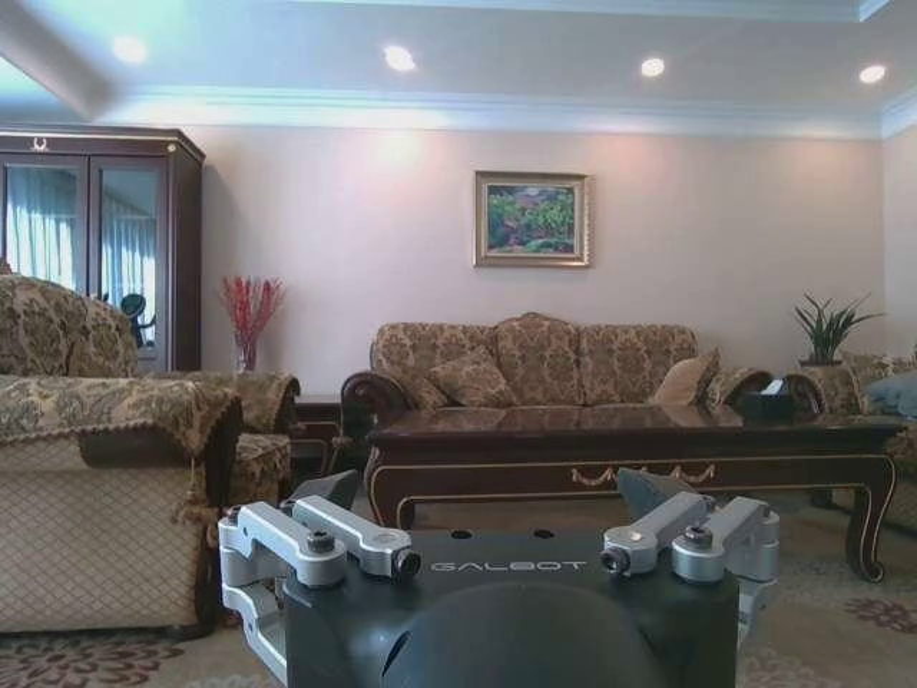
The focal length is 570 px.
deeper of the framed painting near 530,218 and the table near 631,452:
the framed painting
